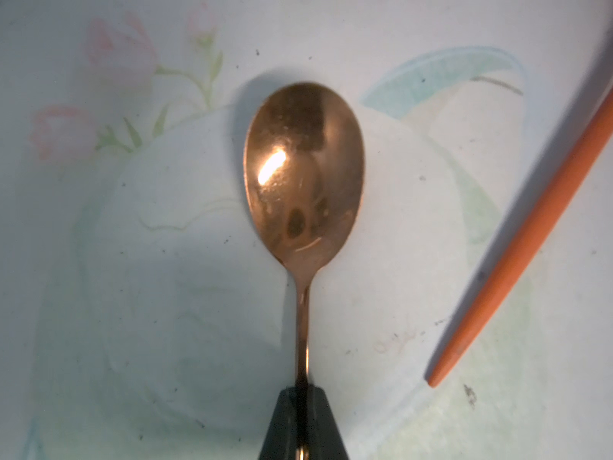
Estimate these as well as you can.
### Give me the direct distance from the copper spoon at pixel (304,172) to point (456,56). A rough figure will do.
~6 cm

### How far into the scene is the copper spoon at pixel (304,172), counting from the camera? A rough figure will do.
~9 cm

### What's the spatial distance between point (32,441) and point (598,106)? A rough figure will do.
~23 cm

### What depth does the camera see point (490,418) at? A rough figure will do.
~9 cm

